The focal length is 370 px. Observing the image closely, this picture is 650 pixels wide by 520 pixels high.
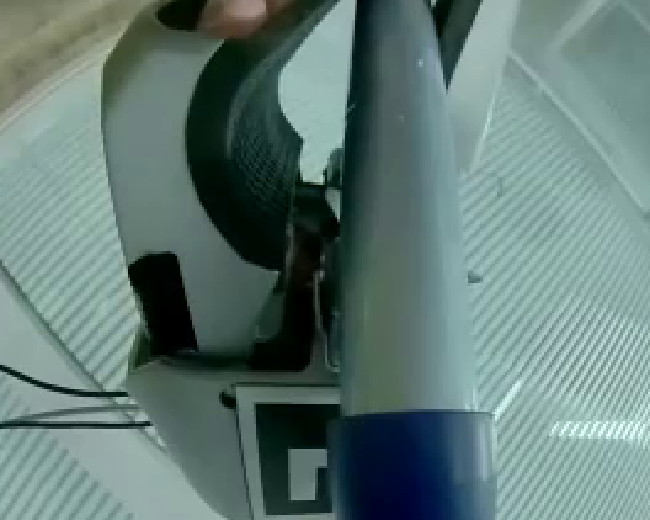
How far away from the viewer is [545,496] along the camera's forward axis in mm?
523

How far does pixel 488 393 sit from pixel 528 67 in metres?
0.921

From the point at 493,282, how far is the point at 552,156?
415mm

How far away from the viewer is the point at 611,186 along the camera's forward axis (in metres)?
0.844

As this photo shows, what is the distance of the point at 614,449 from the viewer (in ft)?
1.873

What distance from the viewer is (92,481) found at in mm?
511

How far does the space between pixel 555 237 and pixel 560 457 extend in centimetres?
48.8

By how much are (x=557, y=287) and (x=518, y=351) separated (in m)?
0.187

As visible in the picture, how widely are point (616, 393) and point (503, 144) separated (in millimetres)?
638

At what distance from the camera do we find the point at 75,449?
0.528m

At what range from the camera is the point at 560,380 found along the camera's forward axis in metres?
0.623

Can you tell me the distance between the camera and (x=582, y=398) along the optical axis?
2.009 feet

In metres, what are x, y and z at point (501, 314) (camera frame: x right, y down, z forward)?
(0.337, 0.091, 0.666)

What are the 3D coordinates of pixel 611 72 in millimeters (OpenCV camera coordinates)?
(894, -718, 1056)

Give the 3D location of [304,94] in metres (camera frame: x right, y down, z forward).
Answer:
(-0.053, -0.361, 0.854)

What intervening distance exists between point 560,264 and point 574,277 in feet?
0.152

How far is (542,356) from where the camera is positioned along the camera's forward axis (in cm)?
64.0

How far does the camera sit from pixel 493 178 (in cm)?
79.2
